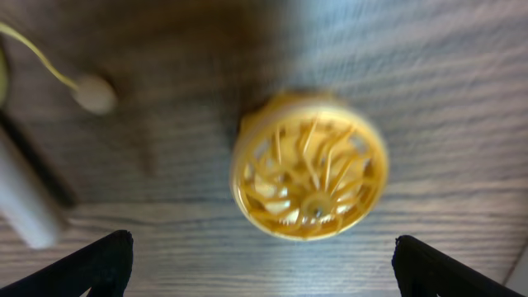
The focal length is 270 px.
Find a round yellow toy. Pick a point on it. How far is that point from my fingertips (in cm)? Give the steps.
Where the fingertips would meet: at (261, 244), depth ≈ 9.5 cm
Round yellow toy: at (310, 164), depth ≈ 8.5 cm
Ahead = object depth - fingertip depth = 8.5 - 9.5 = -1.0 cm
Right of the fingertips ≈ 1.6 cm
Down from the fingertips ≈ -2.9 cm
Straight-line distance = sqrt(ahead^2 + right^2 + down^2) = sqrt((-1.0)^2 + 1.6^2 + (-2.9)^2) = 3.5 cm
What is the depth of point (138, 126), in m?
0.103
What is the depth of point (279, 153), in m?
0.083
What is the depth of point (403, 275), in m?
0.090
